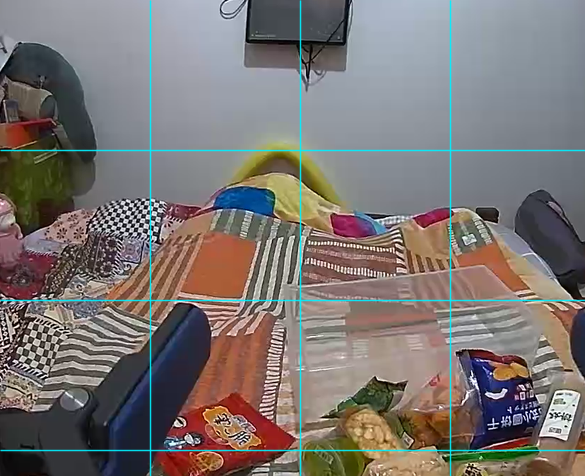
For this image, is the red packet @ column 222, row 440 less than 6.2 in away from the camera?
No.

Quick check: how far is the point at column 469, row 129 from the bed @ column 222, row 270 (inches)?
Straight line: 53.4 in.

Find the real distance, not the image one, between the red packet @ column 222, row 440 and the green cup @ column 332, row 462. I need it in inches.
Somewhere around 4.3 in.

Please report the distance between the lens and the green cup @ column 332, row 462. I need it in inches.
The camera is 12.1 in from the green cup @ column 332, row 462.

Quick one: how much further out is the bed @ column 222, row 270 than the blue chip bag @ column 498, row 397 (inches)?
Roughly 19.1 in.

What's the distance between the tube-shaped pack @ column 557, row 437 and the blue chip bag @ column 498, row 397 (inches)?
It's about 2.6 in.

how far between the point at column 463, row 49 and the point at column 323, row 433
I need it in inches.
Just about 65.6 in.

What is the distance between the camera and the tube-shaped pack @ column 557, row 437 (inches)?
The tube-shaped pack @ column 557, row 437 sits about 11.2 in away.

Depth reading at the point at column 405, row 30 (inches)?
Estimated at 61.3 in.

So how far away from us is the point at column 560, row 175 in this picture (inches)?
69.2 in, roughly.

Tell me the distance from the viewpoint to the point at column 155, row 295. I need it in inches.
I'd say 28.9 in.

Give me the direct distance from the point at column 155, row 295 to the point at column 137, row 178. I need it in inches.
~49.3 in

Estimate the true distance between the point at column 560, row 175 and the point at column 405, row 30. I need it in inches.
They're about 39.9 in apart.

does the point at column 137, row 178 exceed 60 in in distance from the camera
Yes.

